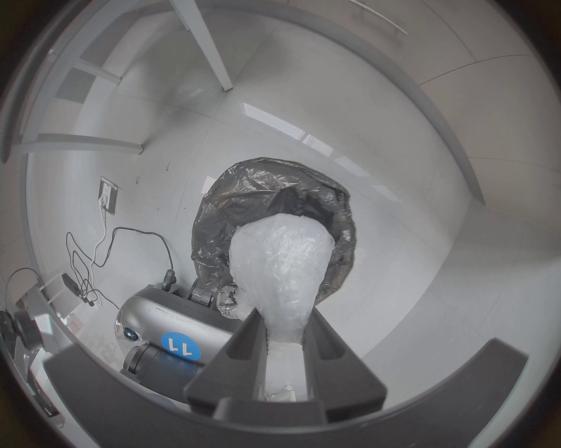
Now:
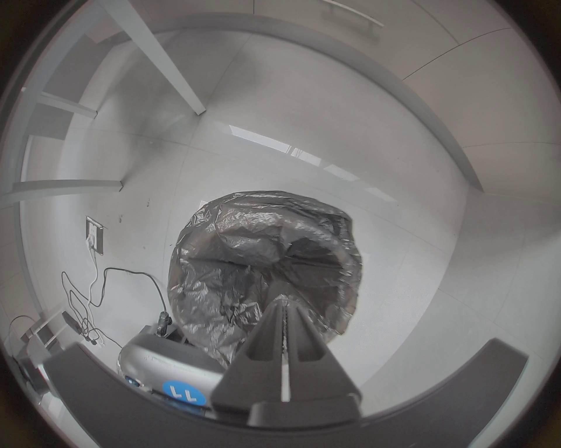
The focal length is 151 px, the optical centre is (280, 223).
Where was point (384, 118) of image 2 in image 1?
[397, 118]
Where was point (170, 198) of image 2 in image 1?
[189, 165]
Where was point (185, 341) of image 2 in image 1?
[188, 298]
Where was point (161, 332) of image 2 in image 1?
[166, 289]
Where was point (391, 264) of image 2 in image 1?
[384, 255]
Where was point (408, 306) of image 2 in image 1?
[395, 300]
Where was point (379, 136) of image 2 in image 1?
[390, 133]
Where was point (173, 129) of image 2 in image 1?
[200, 101]
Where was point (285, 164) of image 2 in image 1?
[300, 146]
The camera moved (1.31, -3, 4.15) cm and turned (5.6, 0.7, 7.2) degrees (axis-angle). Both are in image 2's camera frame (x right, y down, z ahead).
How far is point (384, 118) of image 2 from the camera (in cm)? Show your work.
Match in image 1: (397, 118)
Lens distortion: too large to triangulate
Estimated depth ~ 37.6 cm
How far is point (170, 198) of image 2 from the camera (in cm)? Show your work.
Match in image 1: (189, 165)
Lens distortion: too large to triangulate
Estimated depth ~ 34.7 cm
